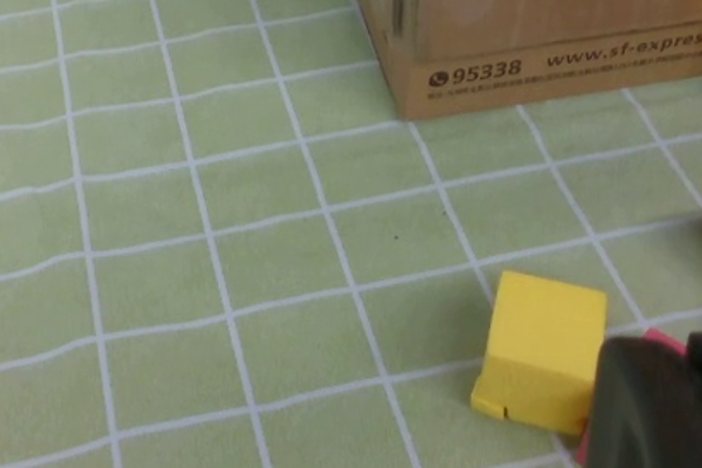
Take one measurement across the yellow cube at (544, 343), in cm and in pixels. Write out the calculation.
True span ~ 5.2 cm
Endpoints: (525, 424), (560, 281)
Apparent span = sqrt((560 - 525)**2 + (424 - 281)**2) = 147 px
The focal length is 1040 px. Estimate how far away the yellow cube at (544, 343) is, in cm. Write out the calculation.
Distance = focal length * true span / apparent span = 1040 * 5.2 / 147 = 36.8 cm
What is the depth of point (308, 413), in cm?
37.8
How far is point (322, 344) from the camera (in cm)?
39.8
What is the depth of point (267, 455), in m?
0.368
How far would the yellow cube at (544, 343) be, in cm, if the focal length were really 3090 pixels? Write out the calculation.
Distance = focal length * true span / apparent span = 3090 * 5.2 / 147 = 109.3 cm
